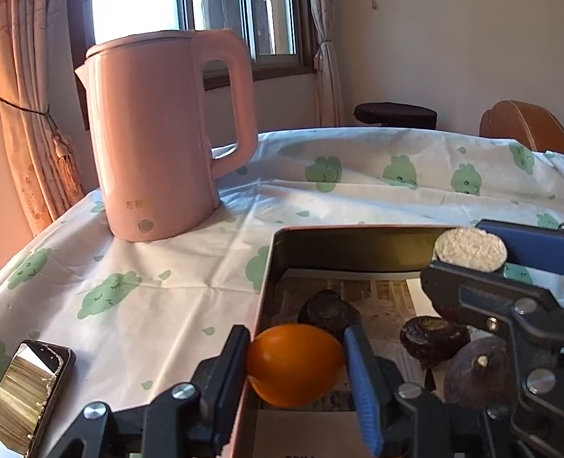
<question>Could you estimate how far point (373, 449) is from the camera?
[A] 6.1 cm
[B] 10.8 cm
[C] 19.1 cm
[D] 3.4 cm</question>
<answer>A</answer>
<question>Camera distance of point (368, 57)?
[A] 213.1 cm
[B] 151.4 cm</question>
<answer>A</answer>
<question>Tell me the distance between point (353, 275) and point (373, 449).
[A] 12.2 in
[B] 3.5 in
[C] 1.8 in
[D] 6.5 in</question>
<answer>D</answer>
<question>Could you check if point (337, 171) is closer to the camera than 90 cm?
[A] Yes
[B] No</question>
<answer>A</answer>
